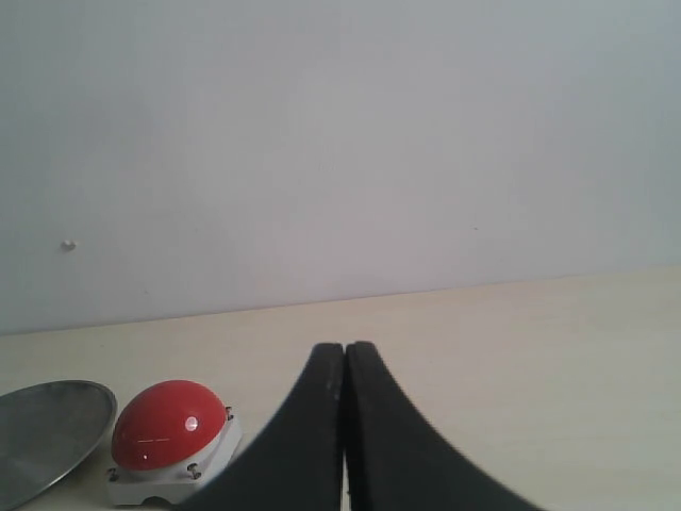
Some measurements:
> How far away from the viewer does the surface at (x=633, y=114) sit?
Around 25.9 in.
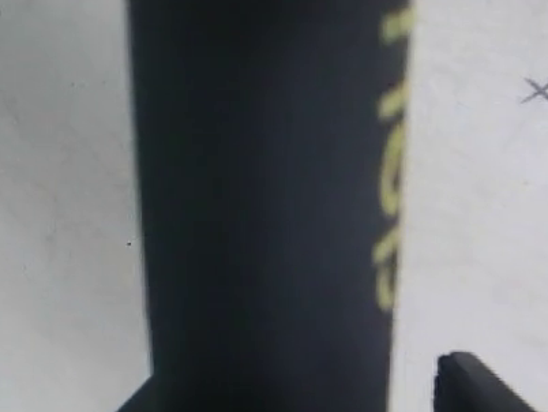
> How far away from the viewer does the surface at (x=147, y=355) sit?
Around 8.8 in.
